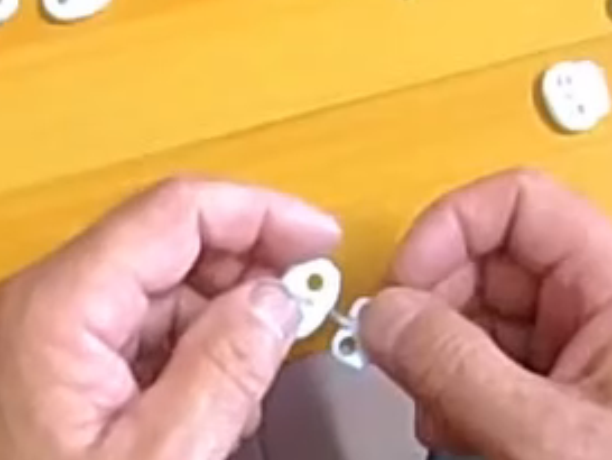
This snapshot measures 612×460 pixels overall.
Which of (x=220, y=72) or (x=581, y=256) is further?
(x=220, y=72)

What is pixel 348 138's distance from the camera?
43.9cm

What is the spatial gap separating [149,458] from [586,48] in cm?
21.1

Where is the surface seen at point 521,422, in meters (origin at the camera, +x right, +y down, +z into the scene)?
(0.052, 0.046, 0.323)

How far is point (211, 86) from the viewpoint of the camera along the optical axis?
440 mm

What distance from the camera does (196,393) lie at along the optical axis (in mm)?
319

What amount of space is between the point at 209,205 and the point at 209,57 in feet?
0.389

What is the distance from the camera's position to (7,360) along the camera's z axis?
0.310 metres

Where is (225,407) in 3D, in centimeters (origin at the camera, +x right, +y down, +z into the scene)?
(-1.9, 4.2, 32.1)

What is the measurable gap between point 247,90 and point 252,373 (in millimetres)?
138

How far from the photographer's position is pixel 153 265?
325mm

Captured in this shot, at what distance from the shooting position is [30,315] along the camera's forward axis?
1.027 ft

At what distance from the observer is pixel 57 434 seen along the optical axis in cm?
30.6

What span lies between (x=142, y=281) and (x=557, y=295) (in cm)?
10.9

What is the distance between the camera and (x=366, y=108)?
440 mm

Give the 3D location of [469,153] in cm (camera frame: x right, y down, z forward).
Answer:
(5.4, -2.5, 43.5)

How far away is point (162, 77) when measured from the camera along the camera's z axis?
0.439 metres

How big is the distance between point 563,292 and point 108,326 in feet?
0.387

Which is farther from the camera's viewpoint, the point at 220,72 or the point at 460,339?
the point at 220,72

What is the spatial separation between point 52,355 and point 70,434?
0.72 inches
